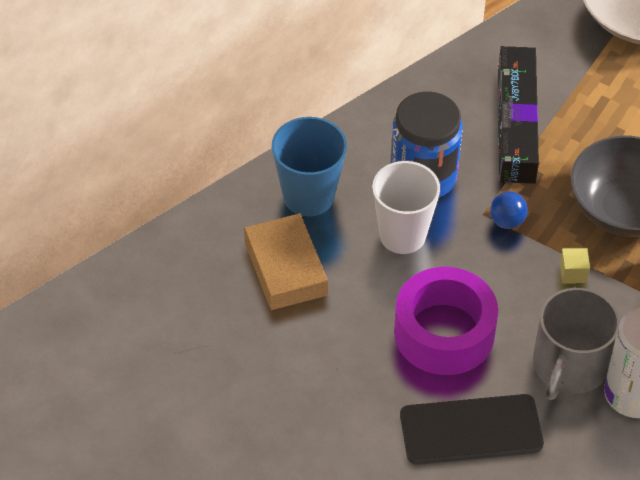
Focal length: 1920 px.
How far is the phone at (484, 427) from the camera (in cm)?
206.0
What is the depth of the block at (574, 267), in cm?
215.3
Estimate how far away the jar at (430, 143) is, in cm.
220.2
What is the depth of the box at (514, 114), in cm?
226.5
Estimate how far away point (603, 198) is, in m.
2.23
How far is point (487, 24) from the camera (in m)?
2.40
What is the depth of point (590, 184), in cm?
223.3
